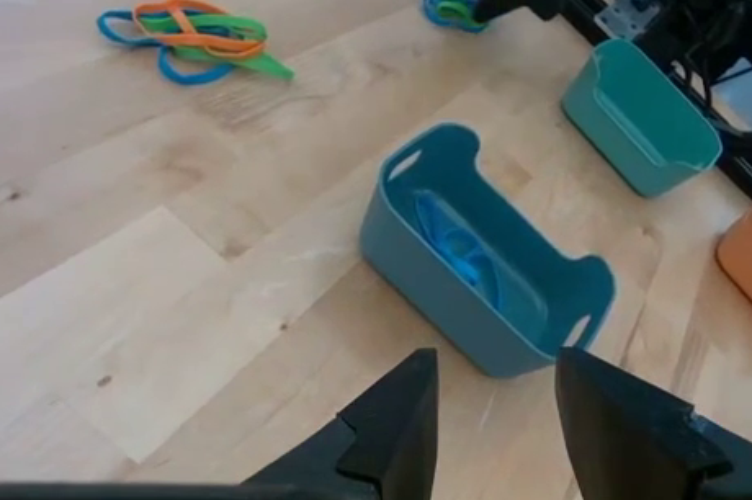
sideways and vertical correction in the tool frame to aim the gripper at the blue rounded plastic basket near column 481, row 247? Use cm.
right: 1.4, down: 4.7
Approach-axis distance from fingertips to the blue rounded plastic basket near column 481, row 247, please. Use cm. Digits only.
26.5
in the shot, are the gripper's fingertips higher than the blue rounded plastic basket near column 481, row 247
no
